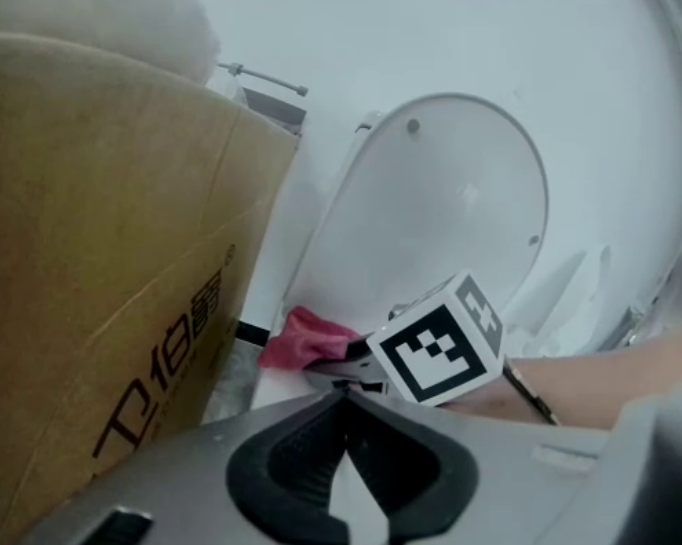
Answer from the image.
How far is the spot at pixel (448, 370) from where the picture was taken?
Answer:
Somewhere near 4.4 in.
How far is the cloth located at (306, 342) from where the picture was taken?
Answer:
Somewhere near 8.6 in.
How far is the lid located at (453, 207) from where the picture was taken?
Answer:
Somewhere near 10.3 in.
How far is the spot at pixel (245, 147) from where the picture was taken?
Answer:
Somewhere near 7.2 in.
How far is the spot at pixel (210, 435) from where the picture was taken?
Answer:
Somewhere near 2.1 in.
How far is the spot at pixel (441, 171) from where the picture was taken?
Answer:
Somewhere near 9.4 in.
